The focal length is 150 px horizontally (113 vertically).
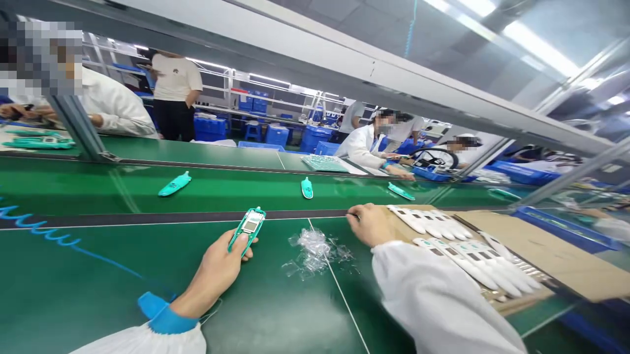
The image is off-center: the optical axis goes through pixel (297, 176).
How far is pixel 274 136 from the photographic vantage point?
10.566 ft

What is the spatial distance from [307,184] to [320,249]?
32.3 cm

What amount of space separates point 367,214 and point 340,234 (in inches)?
5.73

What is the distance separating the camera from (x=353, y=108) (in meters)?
2.499

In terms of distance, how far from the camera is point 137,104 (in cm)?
75.1

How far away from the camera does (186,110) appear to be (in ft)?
6.102

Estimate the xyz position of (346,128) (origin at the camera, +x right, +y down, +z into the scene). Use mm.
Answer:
(850, -1109, 2650)

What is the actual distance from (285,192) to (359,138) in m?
0.876

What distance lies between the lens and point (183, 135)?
2.162 metres

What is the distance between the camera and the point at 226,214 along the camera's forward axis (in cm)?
40.2

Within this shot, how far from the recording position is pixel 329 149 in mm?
2110

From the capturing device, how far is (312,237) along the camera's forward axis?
387mm

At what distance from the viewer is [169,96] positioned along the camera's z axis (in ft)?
5.341

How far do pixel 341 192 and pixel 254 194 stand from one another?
84.3cm

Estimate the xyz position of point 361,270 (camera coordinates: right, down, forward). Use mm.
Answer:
(142, 274, 335)

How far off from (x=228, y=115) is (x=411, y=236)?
152.61 inches

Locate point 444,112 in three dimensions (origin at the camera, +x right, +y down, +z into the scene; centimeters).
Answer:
(57.9, -33.7, 60.0)
